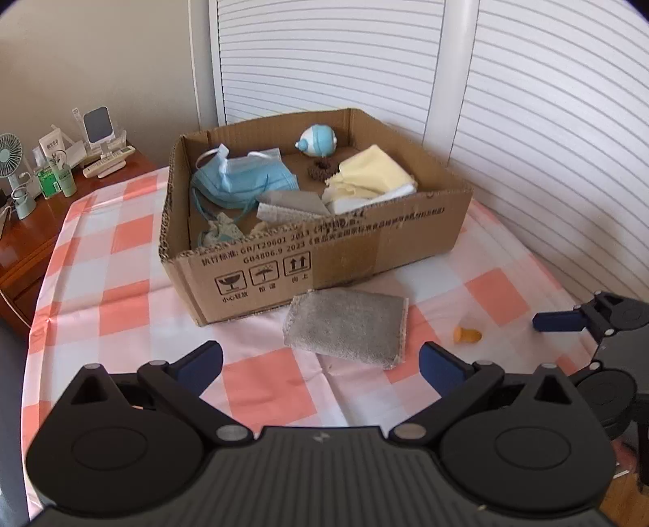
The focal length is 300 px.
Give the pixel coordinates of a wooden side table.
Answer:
(25, 227)

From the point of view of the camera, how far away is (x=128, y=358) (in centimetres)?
20.4

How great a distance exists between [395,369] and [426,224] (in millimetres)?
120

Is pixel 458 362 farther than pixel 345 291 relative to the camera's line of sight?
No

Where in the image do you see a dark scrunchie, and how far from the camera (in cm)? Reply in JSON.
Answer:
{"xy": [322, 168], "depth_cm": 36.8}

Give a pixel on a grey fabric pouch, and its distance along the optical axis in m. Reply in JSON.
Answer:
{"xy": [347, 325], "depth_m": 0.218}

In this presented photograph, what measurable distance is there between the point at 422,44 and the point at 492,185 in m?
0.259

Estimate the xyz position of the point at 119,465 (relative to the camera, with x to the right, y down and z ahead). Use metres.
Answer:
(-0.042, 0.040, 0.043)

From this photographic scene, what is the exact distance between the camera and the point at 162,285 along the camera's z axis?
25.7cm

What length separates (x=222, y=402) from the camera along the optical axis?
7.42 inches

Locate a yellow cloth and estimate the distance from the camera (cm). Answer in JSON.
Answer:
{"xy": [372, 175], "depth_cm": 30.5}

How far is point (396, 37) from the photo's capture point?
1.279ft

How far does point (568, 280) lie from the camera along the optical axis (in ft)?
1.207

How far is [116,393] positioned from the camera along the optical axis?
0.220ft

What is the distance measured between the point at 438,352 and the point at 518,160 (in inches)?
15.17

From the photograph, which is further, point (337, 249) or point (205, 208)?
point (205, 208)

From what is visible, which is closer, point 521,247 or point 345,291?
point 345,291

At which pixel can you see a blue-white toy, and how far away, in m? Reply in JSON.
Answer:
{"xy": [318, 141], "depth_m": 0.368}

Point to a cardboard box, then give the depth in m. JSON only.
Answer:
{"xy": [381, 252], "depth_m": 0.243}

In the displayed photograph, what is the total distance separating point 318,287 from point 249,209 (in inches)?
4.48

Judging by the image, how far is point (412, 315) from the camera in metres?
0.242

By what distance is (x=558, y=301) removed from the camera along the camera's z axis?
0.245 meters

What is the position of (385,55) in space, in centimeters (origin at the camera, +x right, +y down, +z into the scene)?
(11.6, -38.7, 42.9)
